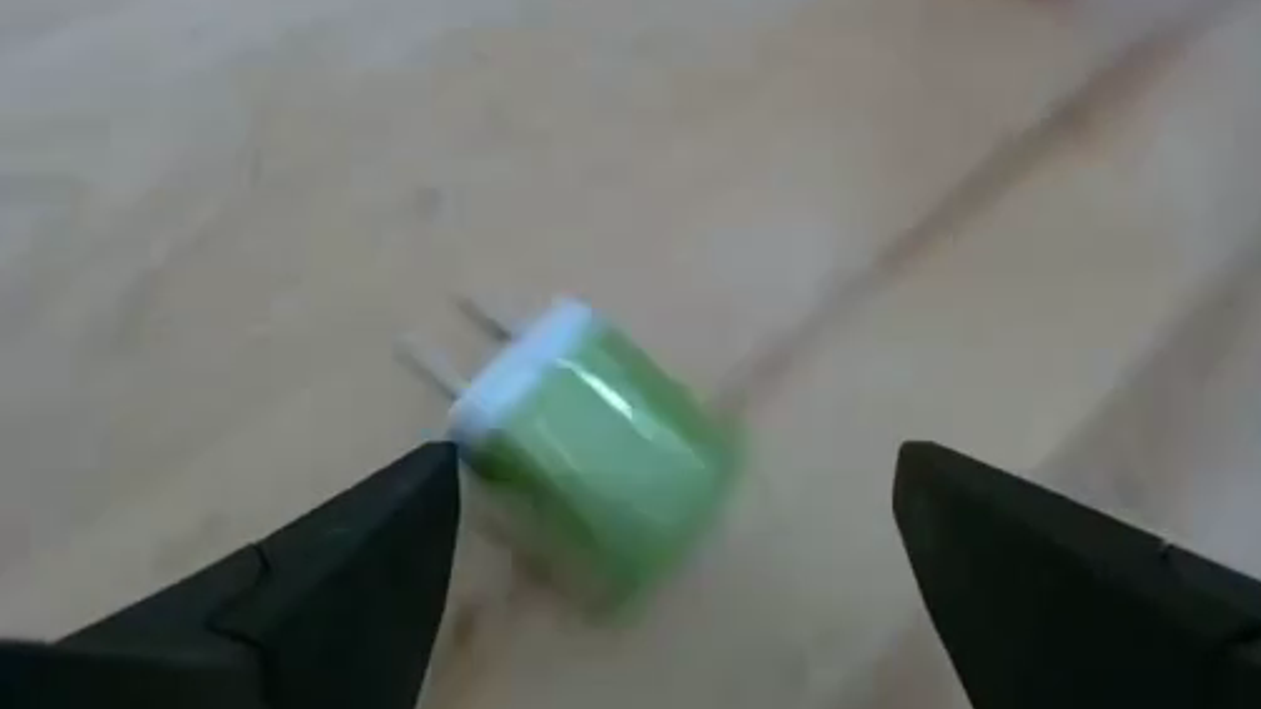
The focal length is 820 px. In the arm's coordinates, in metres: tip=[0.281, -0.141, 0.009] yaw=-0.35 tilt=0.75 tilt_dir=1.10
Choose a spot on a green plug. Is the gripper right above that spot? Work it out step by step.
Green plug: pixel (597, 449)
Where the gripper would land: (673, 468)
Error right in the image: about -0.010 m
Error up in the image: about 0.002 m
Image right, in the arm's axes = (cos(yaw), sin(yaw)) = (cos(-0.35), sin(-0.35)) = (0.939, -0.343)
Image up, in the arm's axes = (-sin(yaw), cos(yaw)) = (0.343, 0.939)
Move = error right * image right + error up * image up = -0.010 * (0.939, -0.343) + 0.002 * (0.343, 0.939) = (-0.009, 0.005) m
Target = tip + move = (0.281, -0.141) + (-0.009, 0.005) = (0.272, -0.136) m
Distance to move = sqrt((-0.009)^2 + 0.005^2) = 0.010 m
Lined up (within 0.02 m)? 0.010 < 0.02, so yes
